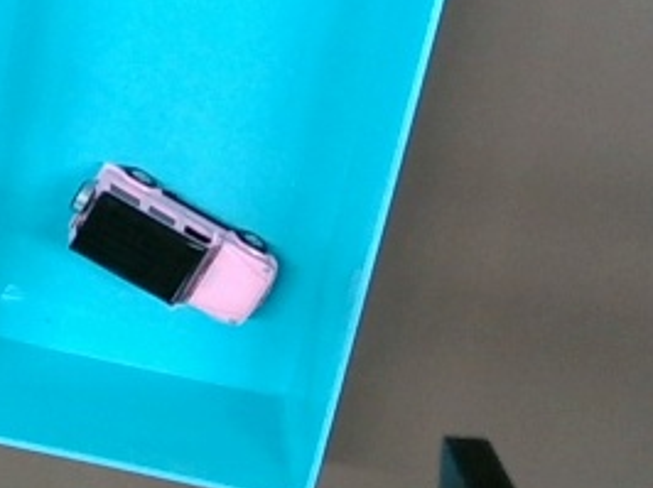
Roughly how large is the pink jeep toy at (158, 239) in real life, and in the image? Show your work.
Actual span ~ 12.4 cm
Endpoints: (79, 194), (262, 299)
Span in pixels = sqrt((262 - 79)**2 + (299 - 194)**2) = 211 px
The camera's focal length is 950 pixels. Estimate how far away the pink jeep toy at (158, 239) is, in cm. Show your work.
Depth = focal length * actual span / span in pixels = 950 * 12.4 / 211 = 55.8 cm
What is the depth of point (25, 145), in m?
0.570
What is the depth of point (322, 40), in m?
0.549
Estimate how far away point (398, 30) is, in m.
0.511
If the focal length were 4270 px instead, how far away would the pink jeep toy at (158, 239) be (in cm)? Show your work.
Depth = focal length * actual span / span in pixels = 4270 * 12.4 / 211 = 250.9 cm
